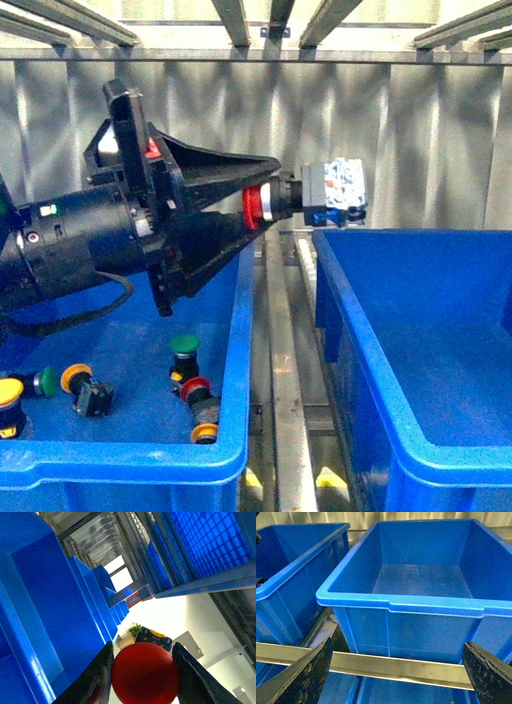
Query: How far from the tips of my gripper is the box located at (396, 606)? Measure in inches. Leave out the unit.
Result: 4.5
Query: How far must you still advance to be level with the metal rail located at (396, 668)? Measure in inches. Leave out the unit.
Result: 5.4
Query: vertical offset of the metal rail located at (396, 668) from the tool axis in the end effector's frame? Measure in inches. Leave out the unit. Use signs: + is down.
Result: 7.4
